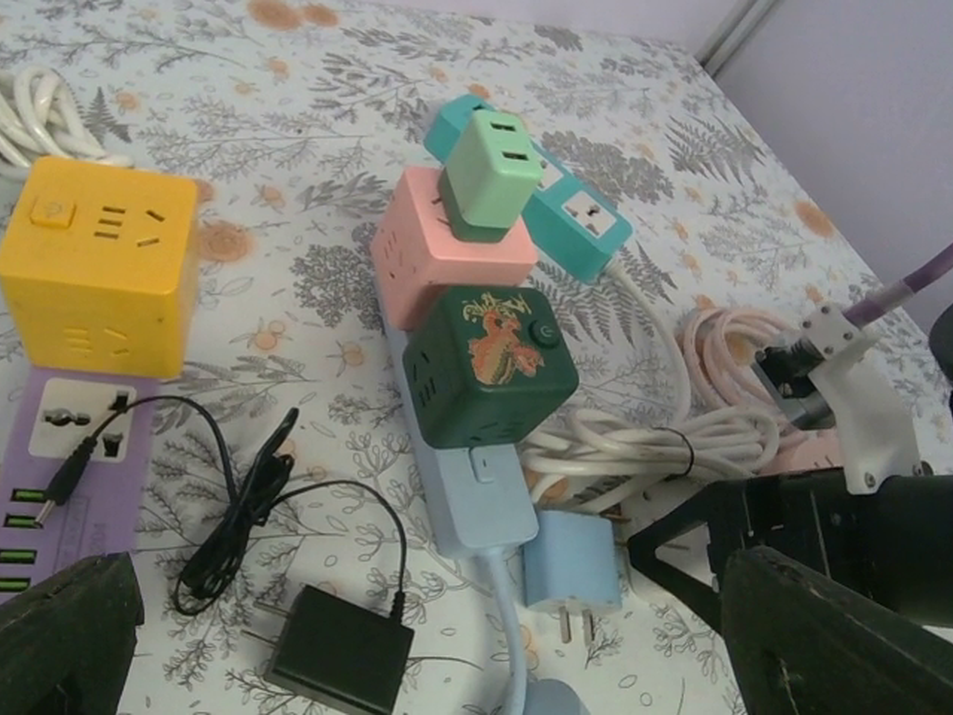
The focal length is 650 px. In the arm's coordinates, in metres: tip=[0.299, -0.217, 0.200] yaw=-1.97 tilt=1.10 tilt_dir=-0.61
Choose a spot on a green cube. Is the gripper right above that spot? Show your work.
Green cube: pixel (489, 365)
Going straight down, the gripper lands: below the picture
Gap right in the picture: about 0.069 m
Gap up in the picture: about 0.124 m
Picture right, in the arm's axes = (cos(yaw), sin(yaw)) = (cos(-1.97), sin(-1.97)) = (-0.389, -0.921)
Picture up, in the arm's axes = (-sin(yaw), cos(yaw)) = (0.921, -0.389)
Move = gap right * picture right + gap up * picture up = 0.069 * (-0.389, -0.921) + 0.124 * (0.921, -0.389) = (0.087, -0.112) m
Goal = tip + move = (0.299, -0.217) + (0.087, -0.112) = (0.386, -0.329) m
Distance to move = sqrt(0.087^2 + (-0.112)^2) = 0.142 m
Lined up (within 0.02 m)? 0.142 >= 0.02, so no
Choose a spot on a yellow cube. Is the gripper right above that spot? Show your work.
Yellow cube: pixel (99, 256)
Going straight down, the gripper lands: below the picture
Gap right in the picture: about -0.082 m
Gap up in the picture: about 0.130 m
Picture right, in the arm's axes = (cos(yaw), sin(yaw)) = (cos(-1.97), sin(-1.97)) = (-0.389, -0.921)
Picture up, in the arm's axes = (-sin(yaw), cos(yaw)) = (0.921, -0.389)
Move = gap right * picture right + gap up * picture up = -0.082 * (-0.389, -0.921) + 0.130 * (0.921, -0.389) = (0.152, 0.025) m
Goal = tip + move = (0.299, -0.217) + (0.152, 0.025) = (0.451, -0.192) m
Distance to move = sqrt(0.152^2 + 0.025^2) = 0.154 m
Lined up (within 0.02 m)? 0.154 >= 0.02, so no
